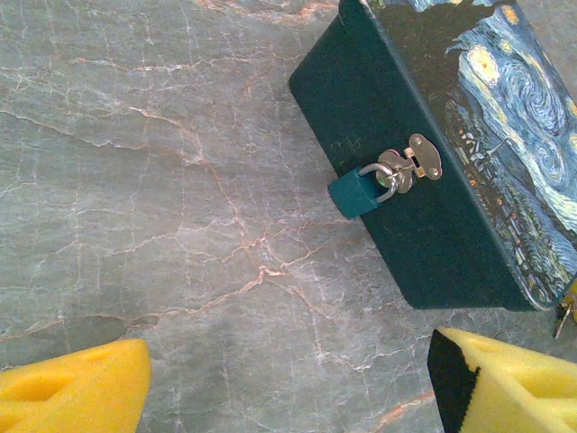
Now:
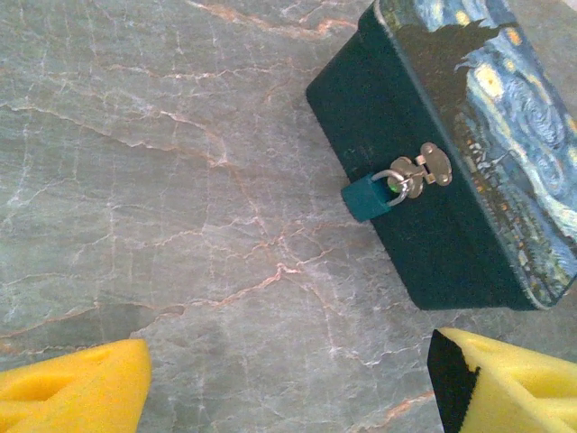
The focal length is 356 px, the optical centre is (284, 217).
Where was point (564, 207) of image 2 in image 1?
[565, 199]
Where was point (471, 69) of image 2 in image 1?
[464, 51]
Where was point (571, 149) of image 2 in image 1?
[572, 135]
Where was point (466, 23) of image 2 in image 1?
[458, 1]
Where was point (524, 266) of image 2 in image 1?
[521, 265]
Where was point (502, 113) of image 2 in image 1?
[497, 99]
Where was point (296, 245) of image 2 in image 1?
[279, 246]
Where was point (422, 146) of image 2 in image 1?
[410, 138]
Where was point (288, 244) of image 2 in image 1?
[271, 244]
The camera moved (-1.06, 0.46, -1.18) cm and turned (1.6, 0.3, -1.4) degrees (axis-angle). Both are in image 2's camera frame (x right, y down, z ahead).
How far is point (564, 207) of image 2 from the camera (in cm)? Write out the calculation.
Same point in image 1: (565, 199)
Lens distortion: small
Corrected for the turn = (565, 199) rotated by (-1.6, -0.3, 1.4) degrees = (562, 216)
Parallax in y = 216 - 207 = 9 px, too small to triangulate
Estimated depth ≈ 19.4 cm
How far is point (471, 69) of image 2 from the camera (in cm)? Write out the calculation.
Same point in image 1: (464, 51)
Lens distortion: small
Corrected for the turn = (464, 51) rotated by (-1.6, -0.3, 1.4) degrees = (463, 68)
Parallax in x = 463 - 471 = -8 px, too small to triangulate
Estimated depth ≈ 19.0 cm
